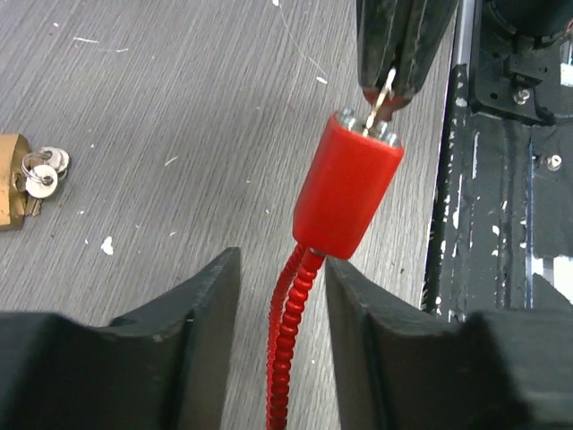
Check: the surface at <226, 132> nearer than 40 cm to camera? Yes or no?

yes

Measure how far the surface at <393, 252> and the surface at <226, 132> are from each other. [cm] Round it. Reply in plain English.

That's roughly 14 cm.

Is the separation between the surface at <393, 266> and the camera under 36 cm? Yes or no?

yes

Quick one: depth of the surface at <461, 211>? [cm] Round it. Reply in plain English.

I'd estimate 24 cm.

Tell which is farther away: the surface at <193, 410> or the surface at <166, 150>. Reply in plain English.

The surface at <166, 150> is the more distant one.

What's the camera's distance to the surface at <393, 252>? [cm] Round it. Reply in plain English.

Close to 22 cm.

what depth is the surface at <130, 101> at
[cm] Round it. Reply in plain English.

Maybe 24 cm.

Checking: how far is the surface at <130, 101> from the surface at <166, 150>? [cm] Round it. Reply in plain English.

They're about 4 cm apart.

